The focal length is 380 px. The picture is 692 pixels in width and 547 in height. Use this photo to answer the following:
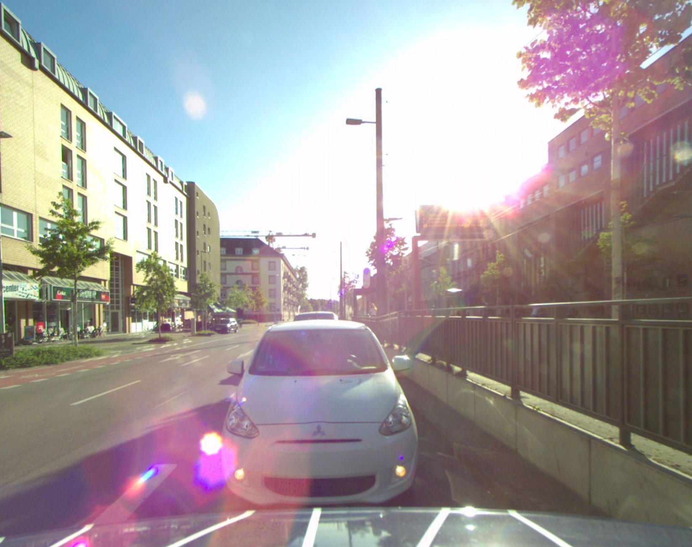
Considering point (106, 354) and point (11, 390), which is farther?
point (106, 354)

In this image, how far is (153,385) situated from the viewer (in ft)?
30.1

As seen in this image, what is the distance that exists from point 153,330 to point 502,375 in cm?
4182

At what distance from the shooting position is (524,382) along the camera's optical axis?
3703 mm

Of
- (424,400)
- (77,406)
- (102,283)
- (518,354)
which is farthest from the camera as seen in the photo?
(102,283)

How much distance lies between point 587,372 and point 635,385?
0.40 metres

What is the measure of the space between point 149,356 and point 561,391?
17.7 meters

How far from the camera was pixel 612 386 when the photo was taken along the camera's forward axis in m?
2.65

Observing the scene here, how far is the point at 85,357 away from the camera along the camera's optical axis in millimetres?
16083

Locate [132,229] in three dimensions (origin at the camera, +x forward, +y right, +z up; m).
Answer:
(34.57, -19.94, 4.02)

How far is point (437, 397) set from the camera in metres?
5.89

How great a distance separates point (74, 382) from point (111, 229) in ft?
82.1

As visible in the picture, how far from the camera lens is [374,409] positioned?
3085mm

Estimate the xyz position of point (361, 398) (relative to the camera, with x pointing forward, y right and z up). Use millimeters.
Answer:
(3286, 124, -1109)

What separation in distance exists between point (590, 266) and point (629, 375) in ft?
165

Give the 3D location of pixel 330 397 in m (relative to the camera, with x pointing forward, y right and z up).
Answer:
(3.27, -0.15, -1.10)

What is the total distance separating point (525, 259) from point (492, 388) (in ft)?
180

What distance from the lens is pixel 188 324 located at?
4134cm

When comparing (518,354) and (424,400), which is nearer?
(518,354)

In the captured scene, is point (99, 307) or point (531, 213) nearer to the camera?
point (99, 307)

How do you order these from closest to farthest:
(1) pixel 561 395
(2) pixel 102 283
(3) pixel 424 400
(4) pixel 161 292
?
(1) pixel 561 395, (3) pixel 424 400, (4) pixel 161 292, (2) pixel 102 283

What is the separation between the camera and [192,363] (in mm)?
13645

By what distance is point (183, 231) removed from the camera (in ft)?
158
